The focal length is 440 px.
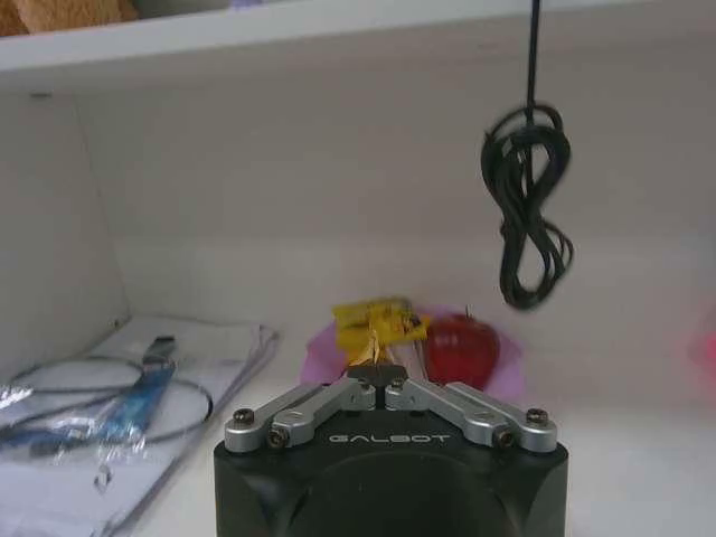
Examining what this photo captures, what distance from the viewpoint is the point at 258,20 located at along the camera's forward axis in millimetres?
250

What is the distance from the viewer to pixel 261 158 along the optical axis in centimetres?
51.8

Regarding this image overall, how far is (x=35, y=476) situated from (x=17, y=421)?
67 mm

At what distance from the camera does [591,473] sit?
0.35 meters

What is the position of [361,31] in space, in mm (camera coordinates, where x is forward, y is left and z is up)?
(248, -5, 136)

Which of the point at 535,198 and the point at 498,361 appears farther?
the point at 498,361

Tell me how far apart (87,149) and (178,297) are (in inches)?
8.79

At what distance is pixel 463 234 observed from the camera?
500 mm

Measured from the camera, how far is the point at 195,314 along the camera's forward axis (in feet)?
2.05

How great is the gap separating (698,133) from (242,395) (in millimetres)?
525

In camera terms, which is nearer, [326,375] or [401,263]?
[326,375]

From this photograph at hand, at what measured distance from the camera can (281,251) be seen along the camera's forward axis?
55.7 cm

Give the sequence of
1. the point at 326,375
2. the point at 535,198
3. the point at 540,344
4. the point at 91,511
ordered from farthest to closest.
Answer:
the point at 540,344 → the point at 326,375 → the point at 91,511 → the point at 535,198

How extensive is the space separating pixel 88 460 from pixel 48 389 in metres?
0.10

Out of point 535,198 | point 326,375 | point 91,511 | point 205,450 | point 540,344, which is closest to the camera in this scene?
point 535,198

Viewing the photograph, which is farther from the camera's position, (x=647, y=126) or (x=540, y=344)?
(x=540, y=344)

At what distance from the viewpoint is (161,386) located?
451mm

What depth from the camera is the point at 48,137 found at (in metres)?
0.51

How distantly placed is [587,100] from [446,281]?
23.6 centimetres

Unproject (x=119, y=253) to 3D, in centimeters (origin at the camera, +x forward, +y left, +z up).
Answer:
(61.0, 32.8, 2.5)

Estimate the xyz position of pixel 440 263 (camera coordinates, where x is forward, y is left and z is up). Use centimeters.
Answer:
(51.8, -10.2, 1.0)

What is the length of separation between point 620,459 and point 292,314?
0.39 m

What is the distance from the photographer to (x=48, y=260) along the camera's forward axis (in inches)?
20.04
